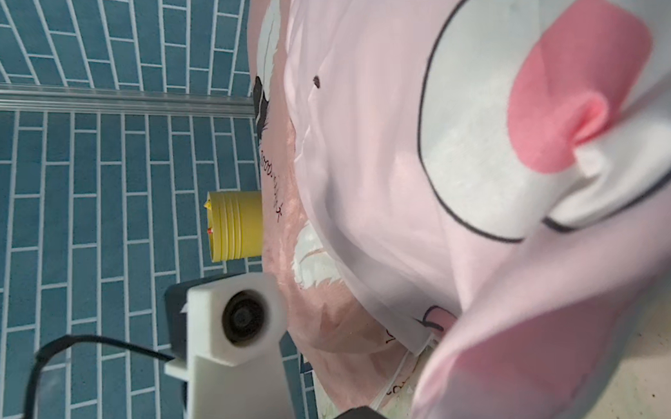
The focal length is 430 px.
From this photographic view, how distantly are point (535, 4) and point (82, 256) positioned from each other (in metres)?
0.94

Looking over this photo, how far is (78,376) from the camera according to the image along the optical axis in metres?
0.81

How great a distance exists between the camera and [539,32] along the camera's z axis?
0.07 m

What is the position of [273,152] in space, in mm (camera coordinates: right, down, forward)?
(-78, -73, 618)

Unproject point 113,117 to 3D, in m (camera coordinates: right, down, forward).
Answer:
(-0.432, -0.174, 0.963)

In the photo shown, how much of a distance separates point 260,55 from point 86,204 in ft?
1.49

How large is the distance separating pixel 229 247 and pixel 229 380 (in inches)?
24.22

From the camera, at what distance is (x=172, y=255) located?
91.3cm

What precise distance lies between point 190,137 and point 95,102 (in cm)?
17.4

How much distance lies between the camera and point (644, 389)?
20.8 cm

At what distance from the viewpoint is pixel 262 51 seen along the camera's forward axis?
0.66 metres

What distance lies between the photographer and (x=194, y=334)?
17.7 centimetres

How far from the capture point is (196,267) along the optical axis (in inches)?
36.31

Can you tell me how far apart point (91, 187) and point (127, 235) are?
10.8cm

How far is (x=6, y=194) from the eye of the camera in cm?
86.5

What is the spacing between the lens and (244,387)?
0.18m

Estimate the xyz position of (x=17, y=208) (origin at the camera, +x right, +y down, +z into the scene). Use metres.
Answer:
(-0.535, -0.004, 0.863)
